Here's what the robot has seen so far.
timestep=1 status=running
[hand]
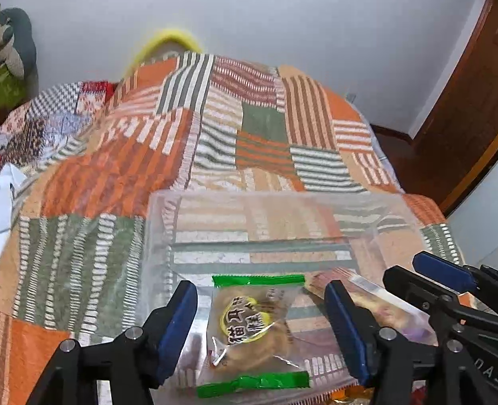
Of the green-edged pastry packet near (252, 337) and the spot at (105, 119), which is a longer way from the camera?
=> Farther: the spot at (105, 119)
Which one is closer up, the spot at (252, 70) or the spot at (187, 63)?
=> The spot at (187, 63) is closer to the camera.
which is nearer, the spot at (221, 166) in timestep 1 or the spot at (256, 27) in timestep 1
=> That would be the spot at (221, 166) in timestep 1.
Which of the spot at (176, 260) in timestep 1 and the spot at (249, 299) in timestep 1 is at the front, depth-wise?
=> It's the spot at (249, 299) in timestep 1.
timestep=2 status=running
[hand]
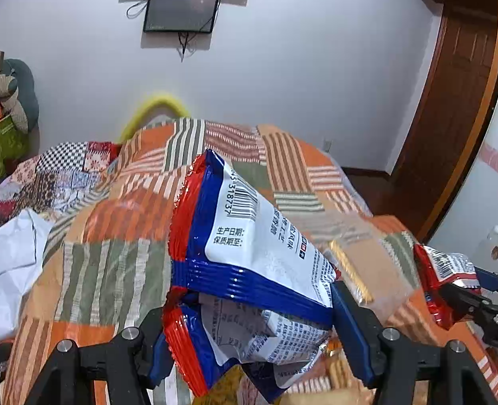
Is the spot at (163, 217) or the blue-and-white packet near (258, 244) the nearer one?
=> The blue-and-white packet near (258, 244) is closer to the camera.
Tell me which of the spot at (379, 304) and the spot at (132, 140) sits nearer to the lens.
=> Pretty sure it's the spot at (379, 304).
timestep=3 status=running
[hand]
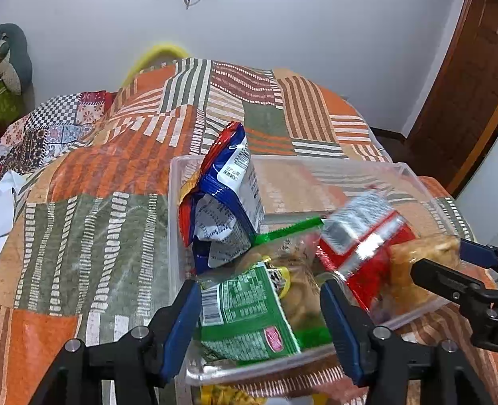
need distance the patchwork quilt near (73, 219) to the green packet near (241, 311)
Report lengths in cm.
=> 19.5 cm
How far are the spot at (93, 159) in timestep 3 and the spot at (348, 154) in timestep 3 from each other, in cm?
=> 49.9 cm
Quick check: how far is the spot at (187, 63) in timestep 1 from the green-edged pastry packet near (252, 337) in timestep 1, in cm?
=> Approximately 60.7 cm.
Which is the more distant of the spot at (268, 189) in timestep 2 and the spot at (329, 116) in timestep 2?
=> The spot at (329, 116) in timestep 2 is deeper.
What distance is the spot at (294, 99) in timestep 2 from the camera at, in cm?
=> Close to 162.2 cm.
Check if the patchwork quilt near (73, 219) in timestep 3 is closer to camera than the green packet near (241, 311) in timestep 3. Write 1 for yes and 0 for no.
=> 0
